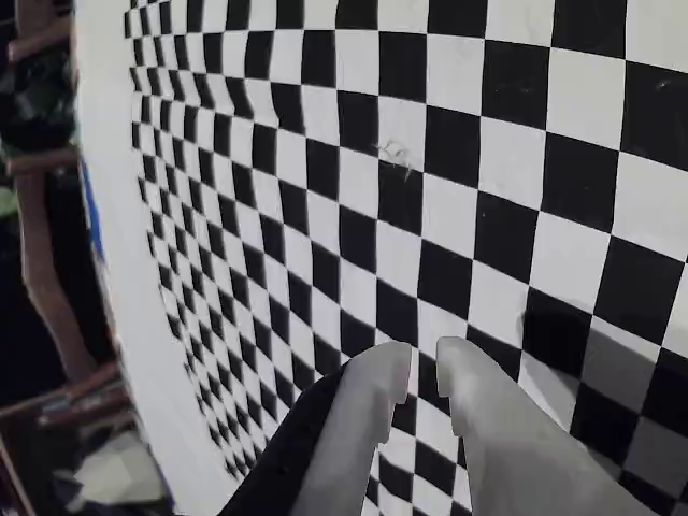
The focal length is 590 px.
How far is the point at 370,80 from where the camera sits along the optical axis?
173 millimetres

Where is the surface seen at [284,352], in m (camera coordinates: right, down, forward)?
(-0.048, 0.046, 0.271)

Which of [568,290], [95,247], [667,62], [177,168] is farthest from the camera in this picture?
[95,247]

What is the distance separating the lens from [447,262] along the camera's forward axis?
0.559 feet

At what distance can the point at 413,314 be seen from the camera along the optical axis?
18.9 cm

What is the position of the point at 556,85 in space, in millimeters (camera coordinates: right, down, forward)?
(39, -39, 125)

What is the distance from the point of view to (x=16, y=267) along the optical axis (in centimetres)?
85.2

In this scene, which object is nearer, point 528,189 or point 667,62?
point 667,62

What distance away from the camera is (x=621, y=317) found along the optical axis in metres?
0.13

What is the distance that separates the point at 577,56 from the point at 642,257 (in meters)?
0.05

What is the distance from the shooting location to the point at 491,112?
14.2 centimetres

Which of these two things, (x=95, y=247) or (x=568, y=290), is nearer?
(x=568, y=290)

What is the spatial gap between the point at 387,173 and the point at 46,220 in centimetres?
75.4

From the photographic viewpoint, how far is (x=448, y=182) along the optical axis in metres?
0.16

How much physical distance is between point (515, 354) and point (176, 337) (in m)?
0.33

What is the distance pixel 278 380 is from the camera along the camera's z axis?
28.6 centimetres

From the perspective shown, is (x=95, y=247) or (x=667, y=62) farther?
(x=95, y=247)

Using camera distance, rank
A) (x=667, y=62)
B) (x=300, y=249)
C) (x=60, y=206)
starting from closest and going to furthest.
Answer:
(x=667, y=62), (x=300, y=249), (x=60, y=206)

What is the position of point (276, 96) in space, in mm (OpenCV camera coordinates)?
(-41, -60, 213)

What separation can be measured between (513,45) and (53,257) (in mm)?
810

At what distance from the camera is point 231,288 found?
304 millimetres

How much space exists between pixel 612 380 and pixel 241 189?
0.603 ft
